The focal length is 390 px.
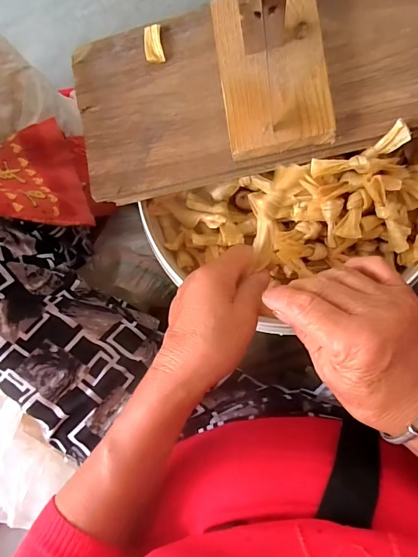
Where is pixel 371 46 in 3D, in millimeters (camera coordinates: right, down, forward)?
(143, -205, 346)

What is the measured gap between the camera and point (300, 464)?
10.75 inches

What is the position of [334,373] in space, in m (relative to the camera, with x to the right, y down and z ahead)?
(0.081, 0.061, 0.251)

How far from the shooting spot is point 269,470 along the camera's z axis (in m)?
0.274

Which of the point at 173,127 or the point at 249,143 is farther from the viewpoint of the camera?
the point at 173,127

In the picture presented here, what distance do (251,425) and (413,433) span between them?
12.1cm

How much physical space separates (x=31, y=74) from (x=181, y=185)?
0.308 m

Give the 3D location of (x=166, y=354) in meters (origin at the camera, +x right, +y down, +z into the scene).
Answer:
(-0.031, 0.055, 0.281)

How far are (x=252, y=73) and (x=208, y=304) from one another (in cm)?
20.9

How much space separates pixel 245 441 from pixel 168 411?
7.2 centimetres

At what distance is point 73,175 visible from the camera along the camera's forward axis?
0.496m

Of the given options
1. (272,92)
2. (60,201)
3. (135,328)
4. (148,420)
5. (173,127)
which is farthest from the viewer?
(60,201)

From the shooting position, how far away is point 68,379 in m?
0.381

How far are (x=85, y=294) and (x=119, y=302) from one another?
0.046m

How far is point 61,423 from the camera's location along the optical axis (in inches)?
15.05

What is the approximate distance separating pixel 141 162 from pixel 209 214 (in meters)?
0.085

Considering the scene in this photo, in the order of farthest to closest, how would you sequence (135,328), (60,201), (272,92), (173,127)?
(60,201)
(135,328)
(173,127)
(272,92)

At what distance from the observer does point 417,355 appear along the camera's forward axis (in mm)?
240

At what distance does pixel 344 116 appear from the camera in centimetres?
34.7

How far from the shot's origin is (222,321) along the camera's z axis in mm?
276

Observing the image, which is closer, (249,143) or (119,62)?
(249,143)

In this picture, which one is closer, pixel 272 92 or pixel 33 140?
pixel 272 92

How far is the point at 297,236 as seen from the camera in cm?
38.9
